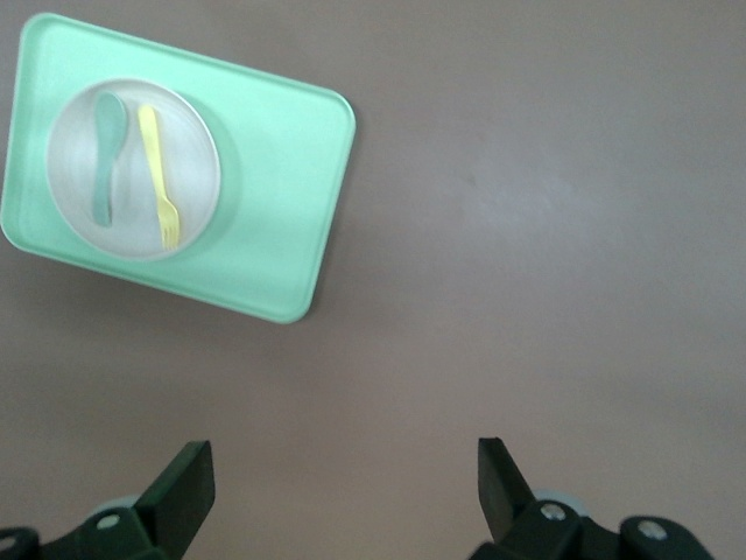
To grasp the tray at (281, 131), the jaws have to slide left.
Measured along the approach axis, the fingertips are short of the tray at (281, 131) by 37cm.
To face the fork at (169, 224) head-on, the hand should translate 22cm left and 8cm up.
